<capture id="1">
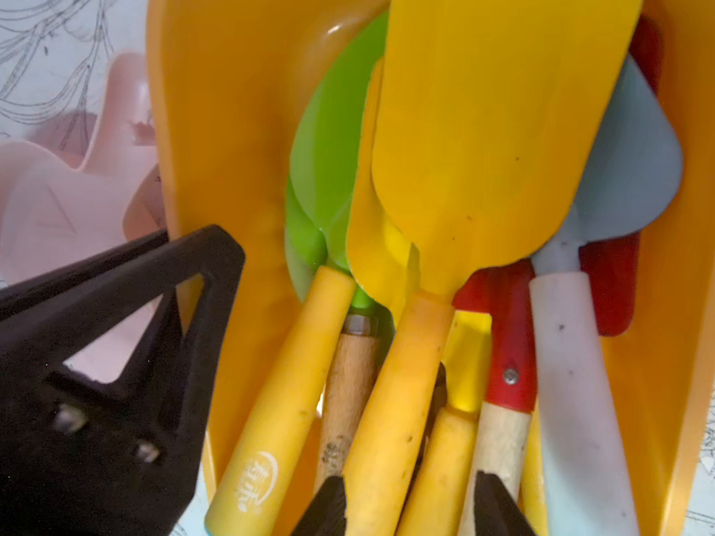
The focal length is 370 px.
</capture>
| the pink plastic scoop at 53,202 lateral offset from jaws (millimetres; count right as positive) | -213 |
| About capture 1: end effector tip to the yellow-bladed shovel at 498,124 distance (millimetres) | 97 |
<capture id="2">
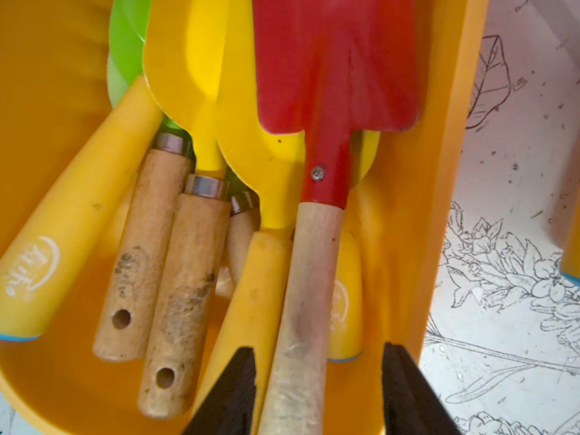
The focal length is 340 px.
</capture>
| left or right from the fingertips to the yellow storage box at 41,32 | left |
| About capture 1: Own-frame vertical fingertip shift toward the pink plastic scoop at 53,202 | up |
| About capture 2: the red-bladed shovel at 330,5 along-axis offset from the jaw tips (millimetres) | 71 |
